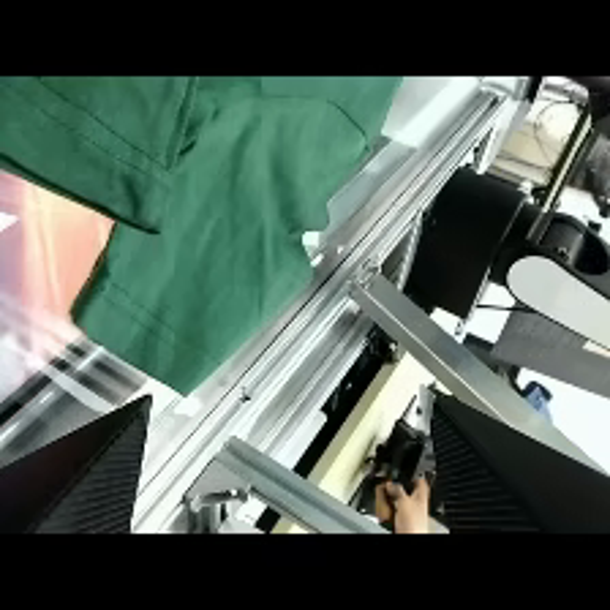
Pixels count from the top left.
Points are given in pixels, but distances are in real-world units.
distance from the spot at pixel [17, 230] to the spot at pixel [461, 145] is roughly 20.8 inches
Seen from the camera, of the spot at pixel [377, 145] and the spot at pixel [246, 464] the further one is the spot at pixel [377, 145].
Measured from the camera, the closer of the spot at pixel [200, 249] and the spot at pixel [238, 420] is the spot at pixel [200, 249].
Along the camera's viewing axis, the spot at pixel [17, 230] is 7.9 inches out.
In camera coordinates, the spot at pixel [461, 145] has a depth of 25.3 inches.
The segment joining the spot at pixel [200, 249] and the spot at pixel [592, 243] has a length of 18.3 inches.
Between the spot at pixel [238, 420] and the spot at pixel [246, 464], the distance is 1.3 inches.
